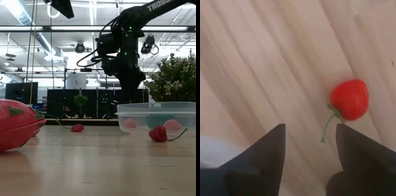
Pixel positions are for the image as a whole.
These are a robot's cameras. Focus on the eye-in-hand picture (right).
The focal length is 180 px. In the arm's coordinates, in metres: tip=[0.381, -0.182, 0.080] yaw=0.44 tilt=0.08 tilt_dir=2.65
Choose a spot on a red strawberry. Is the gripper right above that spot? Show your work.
Red strawberry: pixel (350, 100)
Where the gripper would land: (310, 92)
Error right in the image ≈ 0.037 m
Error up in the image ≈ 0.000 m
Image right, in the arm's axes = (cos(yaw), sin(yaw)) = (cos(0.44), sin(0.44)) = (0.905, 0.426)
Image up, in the arm's axes = (-sin(yaw), cos(yaw)) = (-0.426, 0.905)
Move = error right × image right + error up × image up = 0.037 × (0.905, 0.426) + 0.000 × (-0.426, 0.905) = (0.033, 0.016) m
Target = tip + move = (0.381, -0.182) + (0.033, 0.016) = (0.414, -0.166) m
Distance to move = √(0.033² + 0.016²) = 0.037 m
Lined up (within 0.02 m)? 0.037 ≥ 0.02, so no
